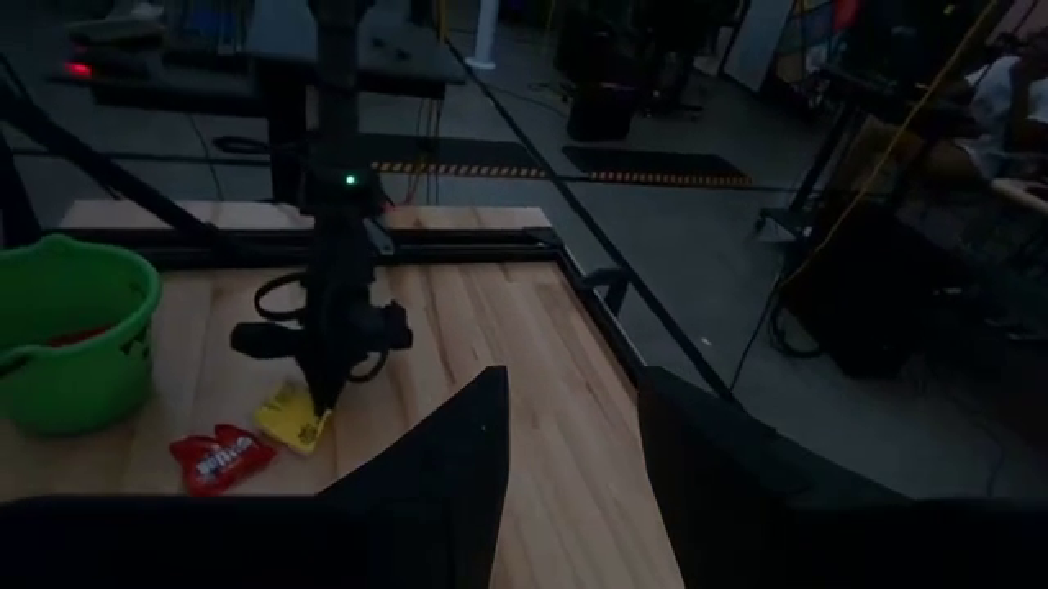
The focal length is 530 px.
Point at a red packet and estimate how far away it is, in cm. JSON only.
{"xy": [220, 458], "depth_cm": 50.9}
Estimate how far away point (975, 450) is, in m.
2.066
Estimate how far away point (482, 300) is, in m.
0.805
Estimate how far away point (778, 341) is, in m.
2.372
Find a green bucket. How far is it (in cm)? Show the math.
Position in the image: (77, 287)
Edge pixels: (80, 242), (80, 432)
Span in the image = 432 - 242 = 190 px
Physical span ≈ 18.2 cm
Distance from the camera = focal length · physical span / span in the image = 530 · 18.2 / 190 = 50.8 cm
